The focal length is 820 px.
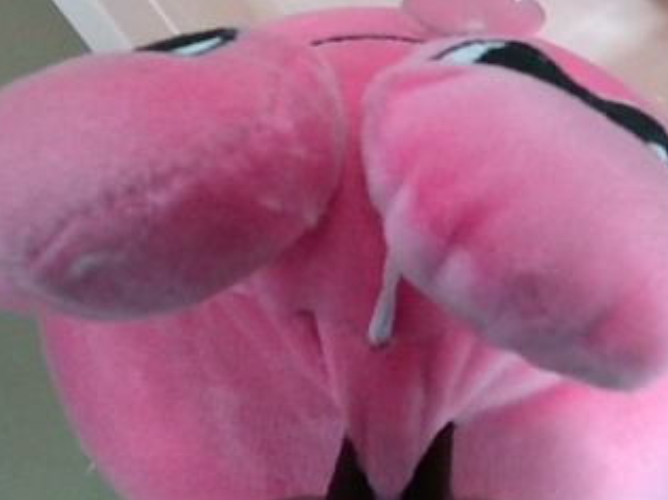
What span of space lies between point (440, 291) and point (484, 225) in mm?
13

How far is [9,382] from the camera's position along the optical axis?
500 millimetres

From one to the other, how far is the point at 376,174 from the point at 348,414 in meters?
0.042

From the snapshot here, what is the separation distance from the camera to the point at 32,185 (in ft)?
0.425

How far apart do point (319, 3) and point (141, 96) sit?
0.273m

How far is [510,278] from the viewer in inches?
4.91

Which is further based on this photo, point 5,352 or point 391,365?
point 5,352

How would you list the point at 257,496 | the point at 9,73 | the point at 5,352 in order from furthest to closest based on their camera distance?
1. the point at 5,352
2. the point at 9,73
3. the point at 257,496

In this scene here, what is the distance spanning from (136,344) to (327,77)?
6.3 cm

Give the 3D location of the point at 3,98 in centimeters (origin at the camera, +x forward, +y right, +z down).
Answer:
(14.1, -5.3, -2.5)

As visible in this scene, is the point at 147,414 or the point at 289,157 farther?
the point at 147,414

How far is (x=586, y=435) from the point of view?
5.99 inches

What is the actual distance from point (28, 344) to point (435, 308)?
395mm

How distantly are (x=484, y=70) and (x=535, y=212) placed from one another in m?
0.031

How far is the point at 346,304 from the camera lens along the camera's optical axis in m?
0.146

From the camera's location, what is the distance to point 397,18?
189 mm

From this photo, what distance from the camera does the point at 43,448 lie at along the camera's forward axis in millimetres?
521

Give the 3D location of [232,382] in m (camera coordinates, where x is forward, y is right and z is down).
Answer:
(0.163, -0.018, 0.025)

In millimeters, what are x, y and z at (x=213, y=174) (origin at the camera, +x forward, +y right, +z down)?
(133, -19, -12)

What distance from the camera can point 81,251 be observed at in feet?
0.425

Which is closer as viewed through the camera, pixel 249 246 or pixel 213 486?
pixel 249 246

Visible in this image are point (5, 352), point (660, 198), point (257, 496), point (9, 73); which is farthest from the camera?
point (5, 352)

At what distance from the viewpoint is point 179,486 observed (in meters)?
0.171
